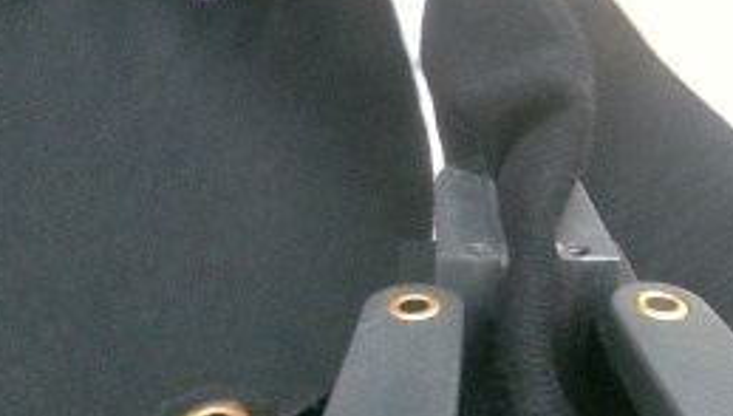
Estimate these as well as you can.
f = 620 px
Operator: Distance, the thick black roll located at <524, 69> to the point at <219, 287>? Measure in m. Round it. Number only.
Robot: 0.10
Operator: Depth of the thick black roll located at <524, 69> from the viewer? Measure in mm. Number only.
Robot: 117
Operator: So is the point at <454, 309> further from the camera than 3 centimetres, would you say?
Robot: yep
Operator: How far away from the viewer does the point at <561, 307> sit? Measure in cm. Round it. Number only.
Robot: 8
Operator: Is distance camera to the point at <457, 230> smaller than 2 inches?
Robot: nope
